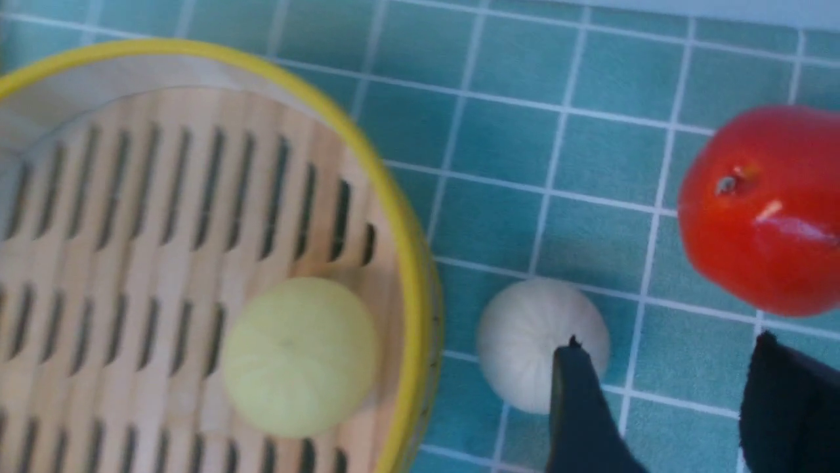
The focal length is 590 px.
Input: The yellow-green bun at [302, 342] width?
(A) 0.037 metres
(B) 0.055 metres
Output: (B) 0.055 metres
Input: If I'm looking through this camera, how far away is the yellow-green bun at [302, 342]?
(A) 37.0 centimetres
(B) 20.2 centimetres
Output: (B) 20.2 centimetres
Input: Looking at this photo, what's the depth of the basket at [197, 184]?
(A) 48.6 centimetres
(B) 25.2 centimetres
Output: (B) 25.2 centimetres
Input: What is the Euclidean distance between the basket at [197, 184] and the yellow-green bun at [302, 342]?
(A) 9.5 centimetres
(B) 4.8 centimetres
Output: (A) 9.5 centimetres
